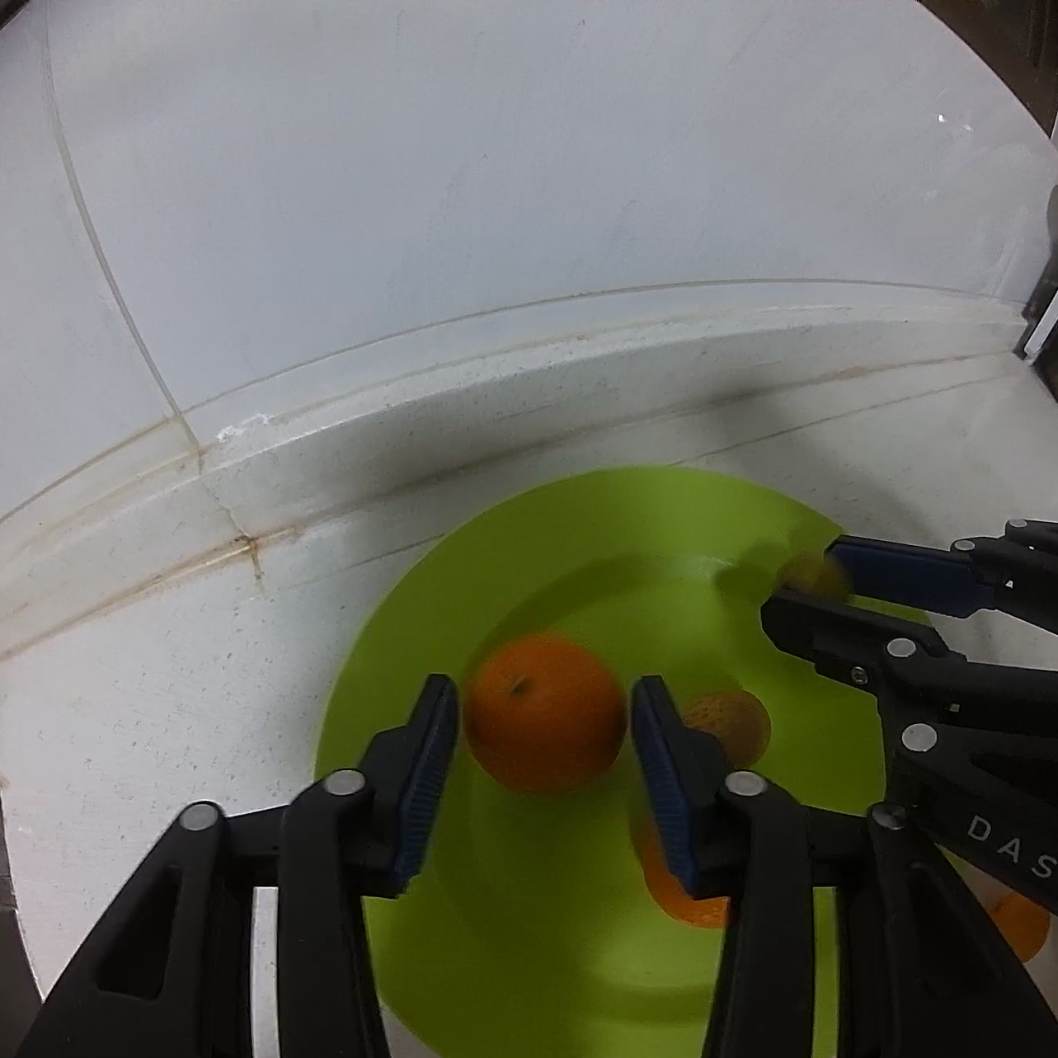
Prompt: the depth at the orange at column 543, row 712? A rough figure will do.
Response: Roughly 103 mm

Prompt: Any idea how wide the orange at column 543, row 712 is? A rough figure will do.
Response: Roughly 36 mm

